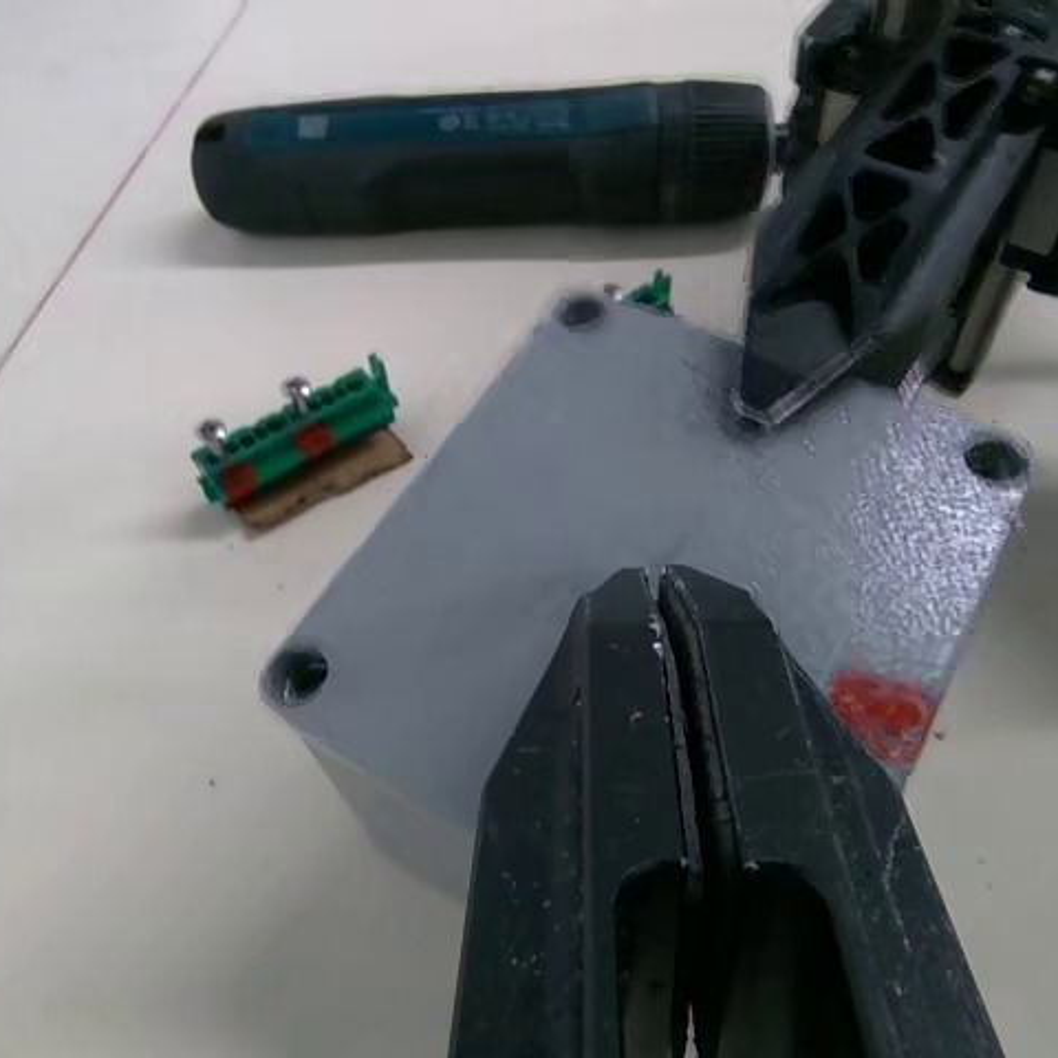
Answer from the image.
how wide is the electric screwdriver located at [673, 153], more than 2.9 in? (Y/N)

N.

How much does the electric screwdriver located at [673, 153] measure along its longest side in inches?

~6.8 in.

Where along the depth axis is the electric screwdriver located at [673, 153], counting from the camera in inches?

~9.9 in.

